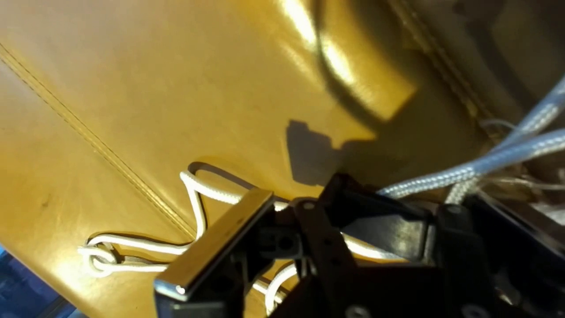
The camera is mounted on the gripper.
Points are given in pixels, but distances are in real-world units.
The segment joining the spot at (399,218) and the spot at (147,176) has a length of 0.19 meters.
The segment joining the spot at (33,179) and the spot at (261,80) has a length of 0.26 meters.
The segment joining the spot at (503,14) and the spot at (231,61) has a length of 0.12 meters.
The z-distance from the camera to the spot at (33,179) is 0.30 meters.
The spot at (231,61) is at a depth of 0.17 meters.
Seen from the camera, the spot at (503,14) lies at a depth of 0.12 meters.
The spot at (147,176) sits 0.25 meters from the camera.
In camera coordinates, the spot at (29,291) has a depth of 2.11 meters.
